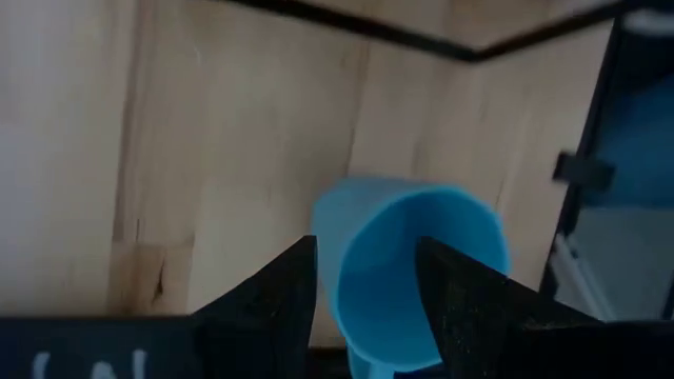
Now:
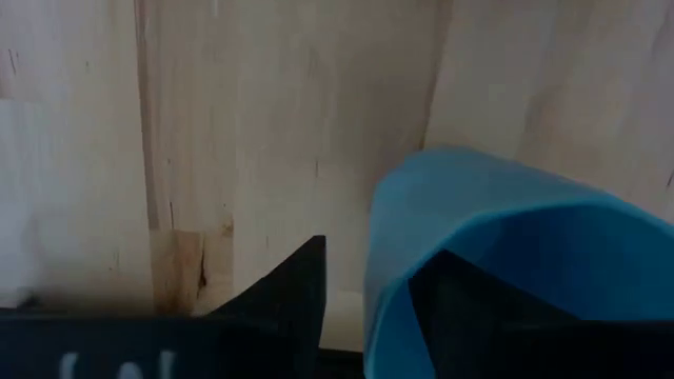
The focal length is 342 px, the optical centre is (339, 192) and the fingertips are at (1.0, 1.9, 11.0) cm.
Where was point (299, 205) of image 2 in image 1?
[252, 223]
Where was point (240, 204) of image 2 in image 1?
[203, 221]
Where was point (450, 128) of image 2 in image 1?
[364, 163]
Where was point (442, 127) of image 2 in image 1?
[359, 162]
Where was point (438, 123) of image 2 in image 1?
[356, 160]
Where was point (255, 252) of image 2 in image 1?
[213, 261]
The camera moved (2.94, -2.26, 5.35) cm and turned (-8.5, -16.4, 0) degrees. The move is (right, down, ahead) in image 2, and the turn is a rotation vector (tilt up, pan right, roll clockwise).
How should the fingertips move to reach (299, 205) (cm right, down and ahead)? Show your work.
Match in image 1: (252, 223)
Lens distortion: small
Corrected for the turn = (252, 223) rotated by (8.5, 16.4, 0) degrees = (352, 172)
Parallax in x = 352 - 299 = 53 px
Pixels from centre = 352 - 339 = 13 px
Depth = (focal length * move right - pixels from centre * move ahead) / parallax = (342 * 2.94 - 13 * 5.35) / 53 = (1005.48 - 69.55) / 53 = 935.93 / 53 = 17.7 cm
Right of the camera = (x - centre x) * depth / focal length = (299 - 339) * 17.7 / 342 = -2.1 cm
Down from the camera = (y - centre y) * depth / focal length = (205 - 192) * 17.7 / 342 = 0.7 cm
Offset = (right, down, depth) - fingertips = (-2.1, 0.7, 17.7) - (1.0, 1.9, 11.0) = (-3.1, -1.2, 6.7) cm
Between the fingers? no
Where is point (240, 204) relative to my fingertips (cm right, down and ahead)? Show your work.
Match in image 1: (203, 221)
Lens distortion: small
Corrected for the turn = (203, 221) rotated by (8.5, 16.4, 0) degrees = (308, 170)
Parallax in x = 308 - 240 = 68 px
Pixels from centre = 308 - 339 = -31 px
Depth = (focal length * move right - pixels from centre * move ahead) / parallax = (342 * 2.94 - (-31) * 5.35) / 68 = (1005.48 - (-165.85)) / 68 = 1171.33 / 68 = 17.2 cm
Right of the camera = (x - centre x) * depth / focal length = (240 - 339) * 17.2 / 342 = -5.0 cm
Down from the camera = (y - centre y) * depth / focal length = (204 - 192) * 17.2 / 342 = 0.6 cm
Offset = (right, down, depth) - fingertips = (-5.0, 0.6, 17.2) - (1.0, 1.9, 11.0) = (-6.0, -1.3, 6.2) cm
Between the fingers? no
